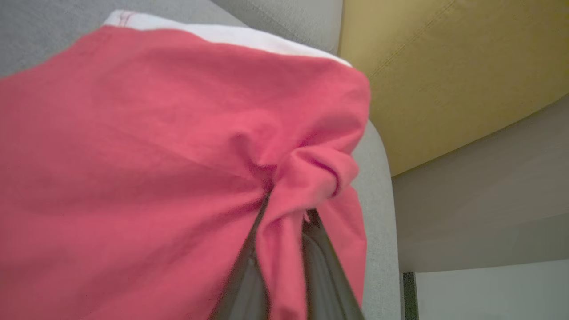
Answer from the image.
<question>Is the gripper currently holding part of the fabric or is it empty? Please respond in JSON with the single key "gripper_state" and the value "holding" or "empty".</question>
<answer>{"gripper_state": "holding"}</answer>
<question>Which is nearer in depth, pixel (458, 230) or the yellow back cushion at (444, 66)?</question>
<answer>The yellow back cushion at (444, 66).</answer>
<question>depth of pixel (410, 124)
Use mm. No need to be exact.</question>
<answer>440 millimetres.</answer>
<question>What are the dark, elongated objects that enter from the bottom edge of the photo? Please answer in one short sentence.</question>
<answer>They are the fingers of the gripper.</answer>
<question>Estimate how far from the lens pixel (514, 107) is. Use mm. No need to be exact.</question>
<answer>360 millimetres.</answer>
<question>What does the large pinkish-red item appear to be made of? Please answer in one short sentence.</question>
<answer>It appears to be made of soft fabric.</answer>
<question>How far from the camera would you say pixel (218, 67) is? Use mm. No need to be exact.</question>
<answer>95 millimetres.</answer>
